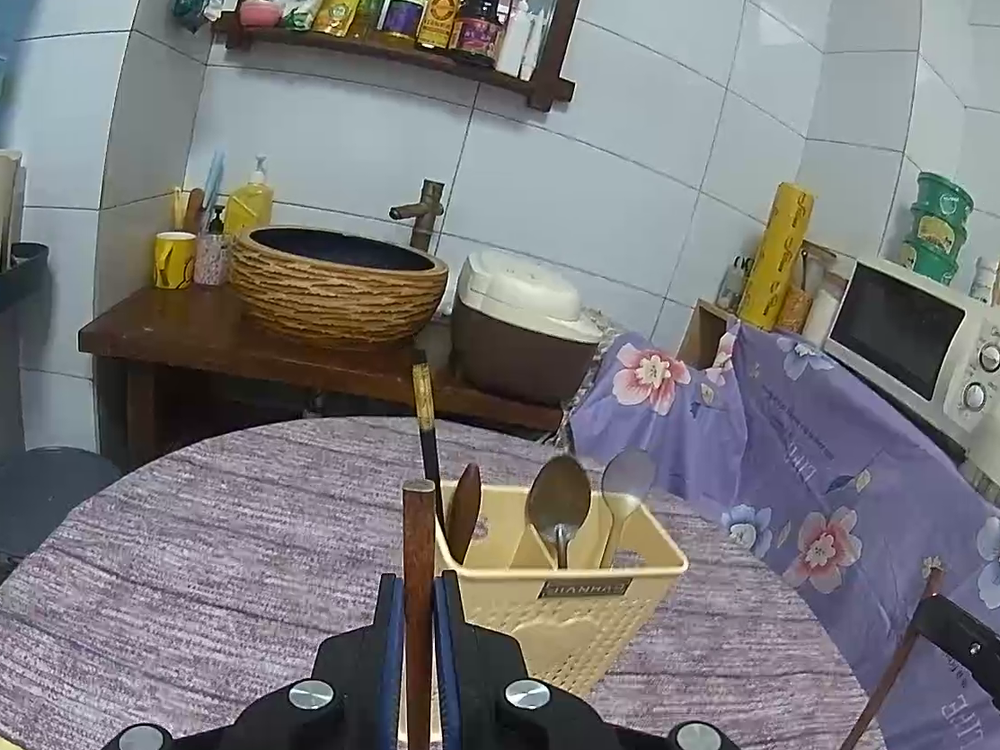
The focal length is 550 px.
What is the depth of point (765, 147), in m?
1.061
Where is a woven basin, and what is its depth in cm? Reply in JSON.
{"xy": [342, 291], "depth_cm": 78.0}
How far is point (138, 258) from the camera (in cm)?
91.0
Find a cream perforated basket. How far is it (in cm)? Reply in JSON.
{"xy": [585, 628], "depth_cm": 27.5}
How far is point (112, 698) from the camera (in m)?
0.275
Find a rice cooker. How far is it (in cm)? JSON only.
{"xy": [522, 322], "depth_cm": 76.4}
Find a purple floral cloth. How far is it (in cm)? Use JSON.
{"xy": [823, 475], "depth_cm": 78.9}
